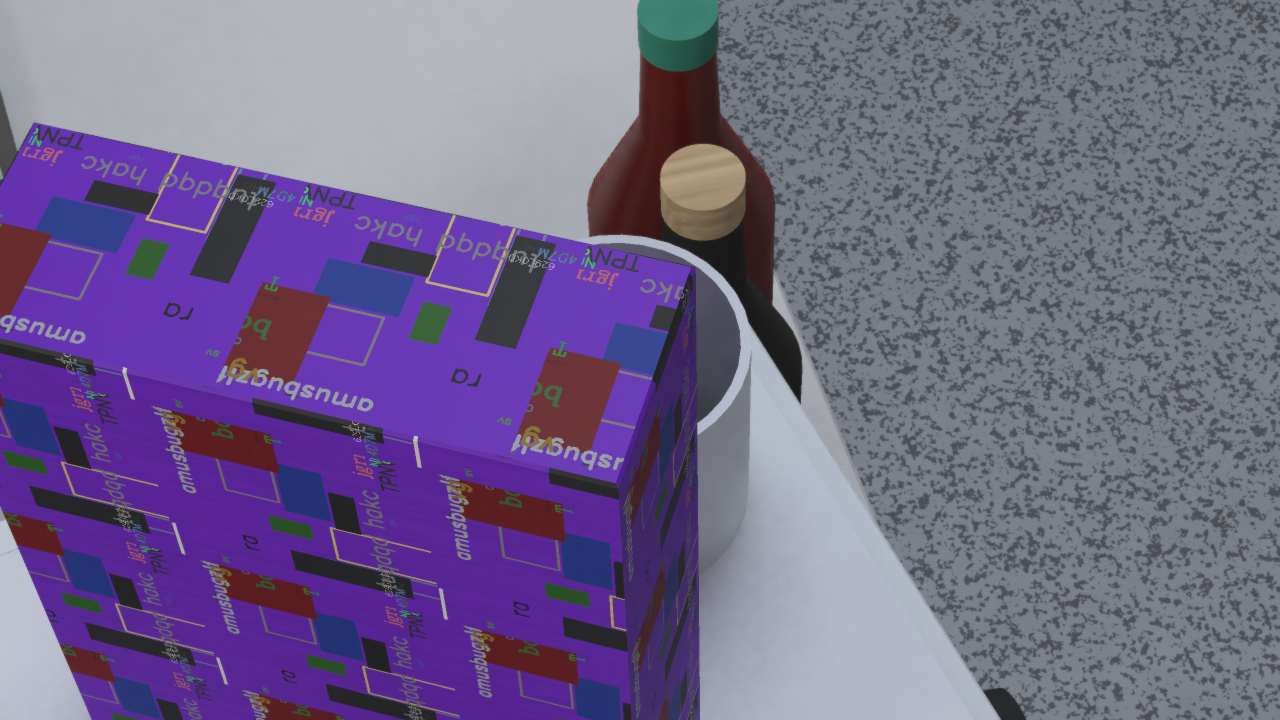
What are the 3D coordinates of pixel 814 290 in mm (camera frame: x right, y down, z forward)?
(140, -56, 2093)

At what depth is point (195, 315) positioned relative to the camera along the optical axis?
1.863 ft

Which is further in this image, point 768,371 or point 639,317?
point 768,371

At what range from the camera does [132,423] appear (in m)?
0.578

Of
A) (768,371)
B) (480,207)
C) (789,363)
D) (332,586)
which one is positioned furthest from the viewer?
(480,207)

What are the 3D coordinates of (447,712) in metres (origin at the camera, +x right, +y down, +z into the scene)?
(-0.048, 0.088, 0.653)

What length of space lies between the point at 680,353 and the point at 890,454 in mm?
1437

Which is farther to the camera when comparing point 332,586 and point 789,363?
point 789,363

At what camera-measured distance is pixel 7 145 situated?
1301 mm

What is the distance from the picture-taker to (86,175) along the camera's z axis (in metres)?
0.591

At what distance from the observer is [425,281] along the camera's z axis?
57.2cm

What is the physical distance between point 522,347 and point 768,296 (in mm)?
525

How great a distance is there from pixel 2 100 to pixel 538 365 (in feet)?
2.725

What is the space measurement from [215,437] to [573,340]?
82 mm

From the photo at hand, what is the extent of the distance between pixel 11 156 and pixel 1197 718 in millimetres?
981

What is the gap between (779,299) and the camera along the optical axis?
4.109 ft

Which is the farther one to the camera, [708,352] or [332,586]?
[708,352]

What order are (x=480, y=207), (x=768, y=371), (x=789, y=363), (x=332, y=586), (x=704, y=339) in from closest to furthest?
1. (x=332, y=586)
2. (x=704, y=339)
3. (x=768, y=371)
4. (x=789, y=363)
5. (x=480, y=207)

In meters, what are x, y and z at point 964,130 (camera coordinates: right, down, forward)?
(0.272, -0.193, 2.185)

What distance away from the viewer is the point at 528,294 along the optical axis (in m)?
0.569

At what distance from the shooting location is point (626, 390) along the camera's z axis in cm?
55.4

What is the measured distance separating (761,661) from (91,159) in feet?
0.891

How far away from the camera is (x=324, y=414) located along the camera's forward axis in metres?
0.552
